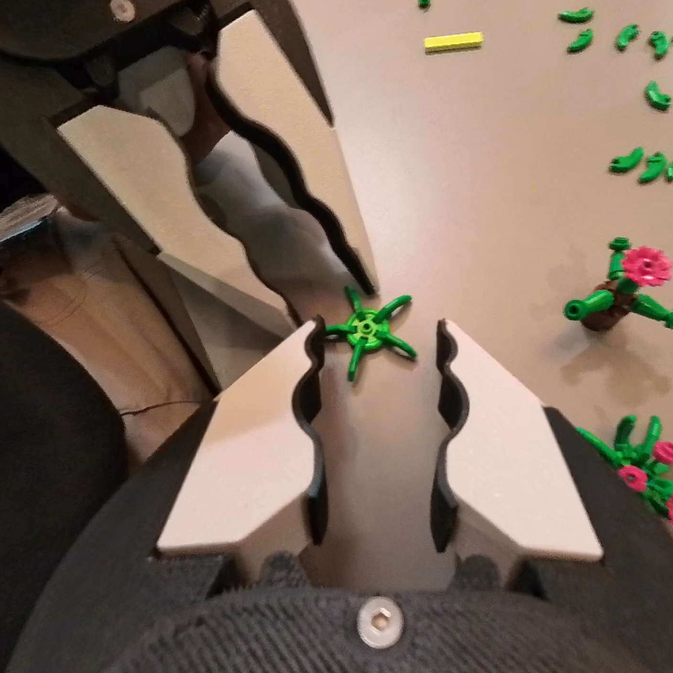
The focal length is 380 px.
depth to point (313, 471): 7.5 centimetres
point (297, 549) z-depth: 7.2 centimetres
point (475, 362) vs the yellow bar seen at (453, 42) closest: point (475, 362)
camera-to-point (165, 78) distance: 14.8 centimetres
depth at point (478, 408): 8.6 centimetres
